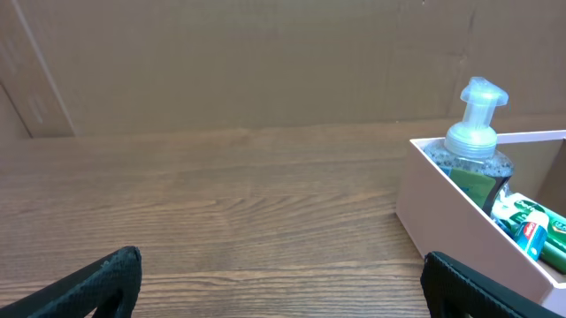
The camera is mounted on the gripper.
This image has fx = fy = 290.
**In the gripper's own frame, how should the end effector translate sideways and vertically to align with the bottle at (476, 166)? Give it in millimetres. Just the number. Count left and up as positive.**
[-181, -52]

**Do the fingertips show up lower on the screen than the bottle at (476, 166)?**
yes

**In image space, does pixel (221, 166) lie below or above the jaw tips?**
above

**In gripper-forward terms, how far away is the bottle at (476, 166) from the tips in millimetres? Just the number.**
168

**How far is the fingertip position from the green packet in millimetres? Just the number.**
344

